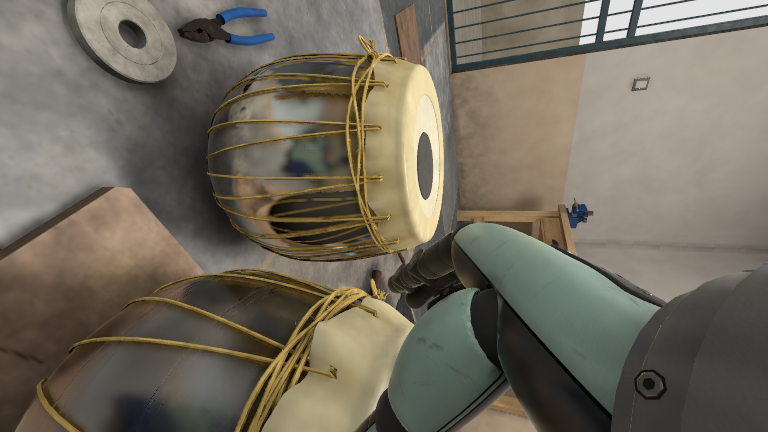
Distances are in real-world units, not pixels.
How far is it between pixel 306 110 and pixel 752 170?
10.821ft

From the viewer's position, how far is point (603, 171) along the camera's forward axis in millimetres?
2491

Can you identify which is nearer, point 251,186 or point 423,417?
point 423,417

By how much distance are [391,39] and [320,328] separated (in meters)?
1.186

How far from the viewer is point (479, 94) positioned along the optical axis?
7.828 feet

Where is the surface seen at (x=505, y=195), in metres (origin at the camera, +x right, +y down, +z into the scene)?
(1.142, -0.193, 2.890)

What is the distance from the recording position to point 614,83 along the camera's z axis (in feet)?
6.873

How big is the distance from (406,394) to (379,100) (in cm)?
27.1

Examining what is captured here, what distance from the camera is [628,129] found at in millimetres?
2248

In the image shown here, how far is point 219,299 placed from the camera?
0.769ft

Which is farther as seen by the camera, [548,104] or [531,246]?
[548,104]

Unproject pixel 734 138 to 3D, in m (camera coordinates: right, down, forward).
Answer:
(2.394, -0.529, 2.100)

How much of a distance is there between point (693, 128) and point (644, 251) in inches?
44.48

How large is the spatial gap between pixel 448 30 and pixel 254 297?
250.1 cm

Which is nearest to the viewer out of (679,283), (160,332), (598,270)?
(598,270)

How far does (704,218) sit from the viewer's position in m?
2.501

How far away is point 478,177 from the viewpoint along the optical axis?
285.0 cm

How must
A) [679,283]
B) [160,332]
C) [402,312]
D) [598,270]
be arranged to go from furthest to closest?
1. [679,283]
2. [402,312]
3. [160,332]
4. [598,270]

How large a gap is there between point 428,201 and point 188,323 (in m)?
0.288

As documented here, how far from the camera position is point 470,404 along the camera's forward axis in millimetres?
83

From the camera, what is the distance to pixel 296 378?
175 millimetres

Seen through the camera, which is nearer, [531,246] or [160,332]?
[531,246]

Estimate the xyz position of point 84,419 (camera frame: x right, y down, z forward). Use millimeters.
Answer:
(-170, 116, 175)
